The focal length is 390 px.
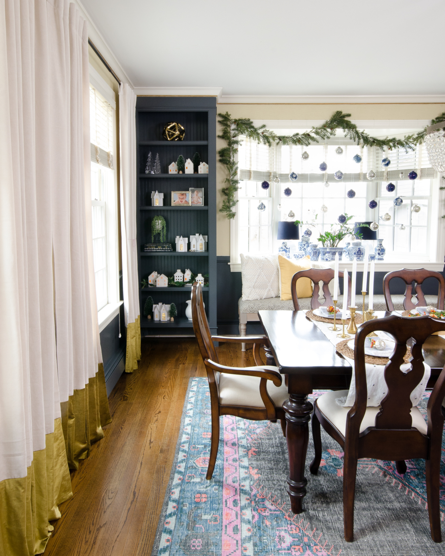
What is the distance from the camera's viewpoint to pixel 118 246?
3779 millimetres

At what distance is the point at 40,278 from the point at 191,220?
9.89ft

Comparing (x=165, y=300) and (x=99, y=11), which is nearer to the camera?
(x=99, y=11)

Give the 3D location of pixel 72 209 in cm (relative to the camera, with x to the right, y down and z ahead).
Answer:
(-81, -37, 212)

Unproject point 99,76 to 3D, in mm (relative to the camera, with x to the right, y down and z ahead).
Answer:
(-950, -1555, 3021)

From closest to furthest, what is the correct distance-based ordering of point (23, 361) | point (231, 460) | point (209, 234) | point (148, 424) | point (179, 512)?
point (23, 361)
point (179, 512)
point (231, 460)
point (148, 424)
point (209, 234)

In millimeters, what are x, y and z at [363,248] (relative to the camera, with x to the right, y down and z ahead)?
(1699, -351, 4734)

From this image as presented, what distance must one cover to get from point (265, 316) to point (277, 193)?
2632 millimetres

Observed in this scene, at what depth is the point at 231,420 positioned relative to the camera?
2768mm

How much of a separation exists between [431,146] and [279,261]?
1924 mm

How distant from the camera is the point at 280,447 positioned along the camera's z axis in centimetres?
239

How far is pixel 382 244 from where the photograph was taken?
16.8ft

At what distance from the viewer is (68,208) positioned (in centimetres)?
202

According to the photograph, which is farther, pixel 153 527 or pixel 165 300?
pixel 165 300

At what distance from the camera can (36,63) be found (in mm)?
1710

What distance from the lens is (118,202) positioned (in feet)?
12.2

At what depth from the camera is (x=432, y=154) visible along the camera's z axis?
2914 millimetres

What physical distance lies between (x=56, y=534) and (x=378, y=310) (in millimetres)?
3479

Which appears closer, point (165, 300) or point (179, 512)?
point (179, 512)

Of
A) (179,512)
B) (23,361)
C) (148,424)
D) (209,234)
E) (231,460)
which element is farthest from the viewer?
(209,234)

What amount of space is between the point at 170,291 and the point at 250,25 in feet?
9.47

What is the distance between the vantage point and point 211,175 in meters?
4.23

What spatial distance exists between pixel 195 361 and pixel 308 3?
121 inches
